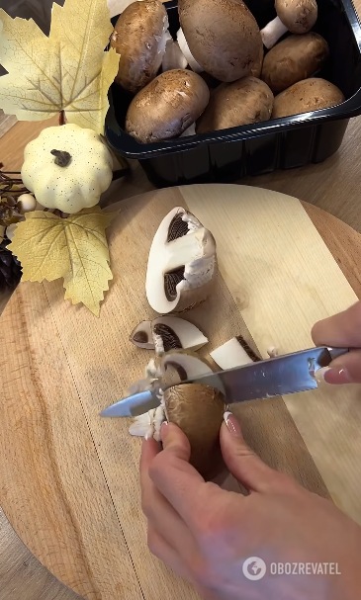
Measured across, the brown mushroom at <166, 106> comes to 57 millimeters.
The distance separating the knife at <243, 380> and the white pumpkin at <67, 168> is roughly 178 millimeters.
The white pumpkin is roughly 59 millimeters across.
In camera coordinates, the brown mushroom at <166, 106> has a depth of 419 millimeters.
